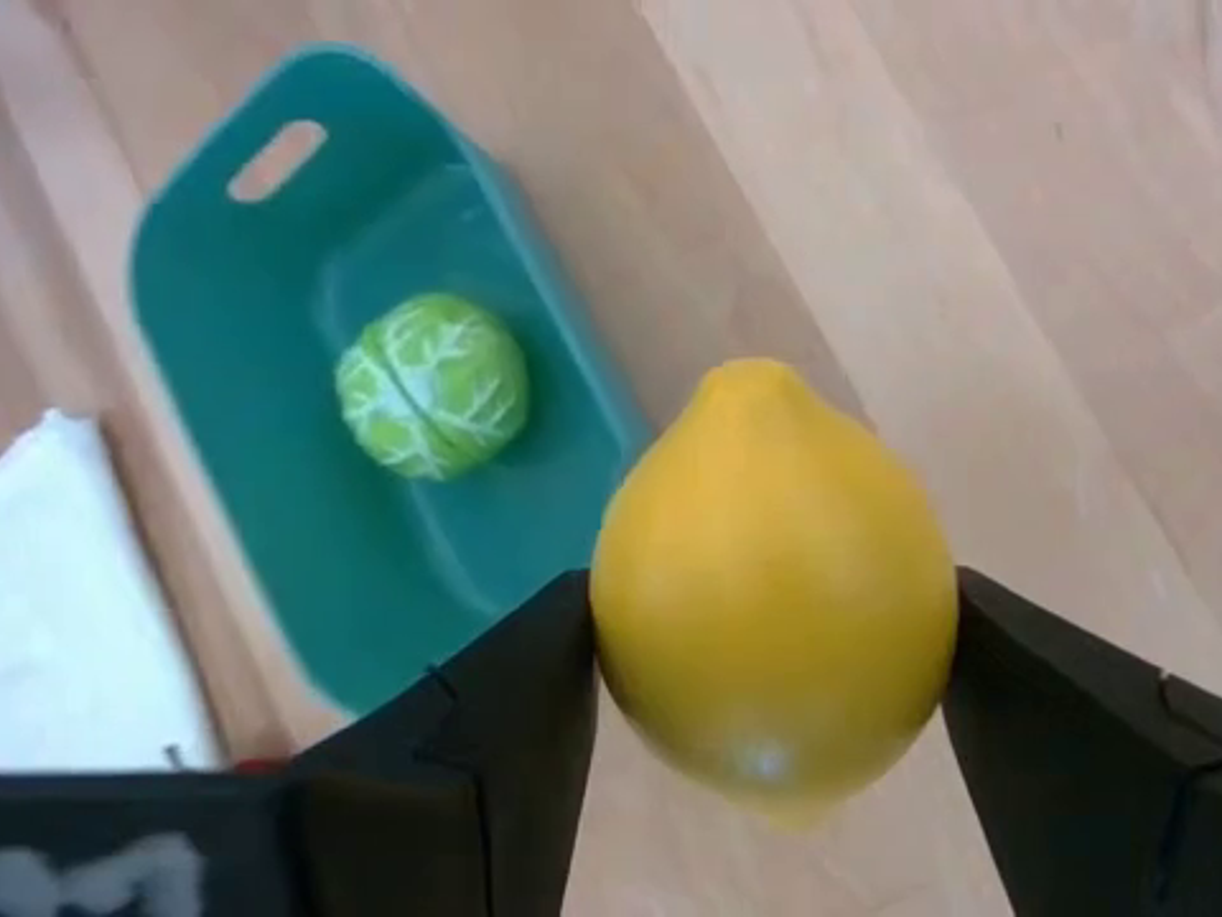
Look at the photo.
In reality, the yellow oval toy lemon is four centimetres wide.
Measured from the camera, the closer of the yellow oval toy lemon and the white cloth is the yellow oval toy lemon.
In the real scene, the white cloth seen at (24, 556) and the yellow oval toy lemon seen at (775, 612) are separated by thirty-six centimetres, point to point.
